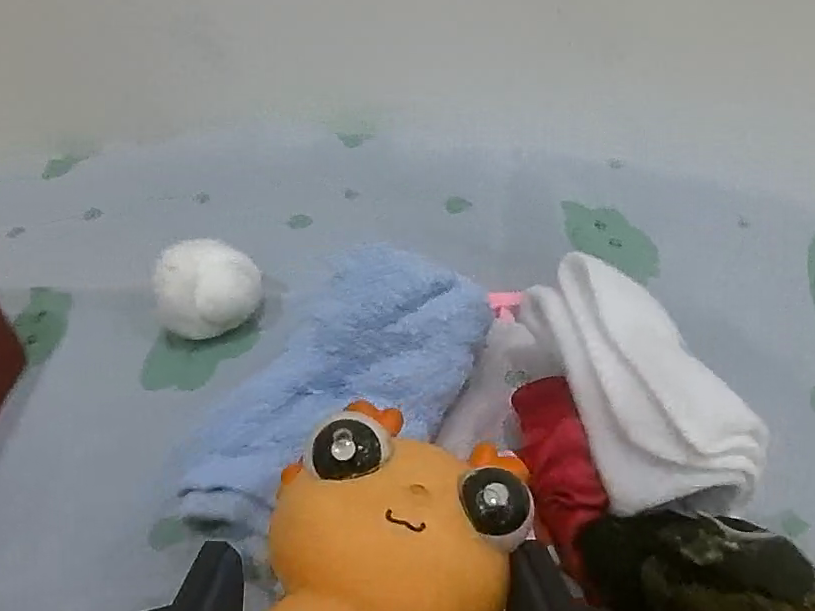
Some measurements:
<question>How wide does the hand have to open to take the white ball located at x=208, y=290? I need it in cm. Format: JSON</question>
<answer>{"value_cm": 4.3}</answer>
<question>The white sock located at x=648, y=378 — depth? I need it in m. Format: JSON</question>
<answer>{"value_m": 0.151}</answer>
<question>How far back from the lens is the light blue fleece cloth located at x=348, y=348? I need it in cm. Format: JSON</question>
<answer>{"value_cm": 18.3}</answer>
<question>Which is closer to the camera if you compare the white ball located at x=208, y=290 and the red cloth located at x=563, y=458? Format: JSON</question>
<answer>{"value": "red cloth"}</answer>
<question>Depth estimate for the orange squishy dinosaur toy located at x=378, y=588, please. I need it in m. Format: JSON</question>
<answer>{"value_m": 0.092}</answer>
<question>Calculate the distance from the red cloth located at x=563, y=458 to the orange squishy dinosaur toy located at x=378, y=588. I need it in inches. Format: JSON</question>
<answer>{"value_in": 3.1}</answer>
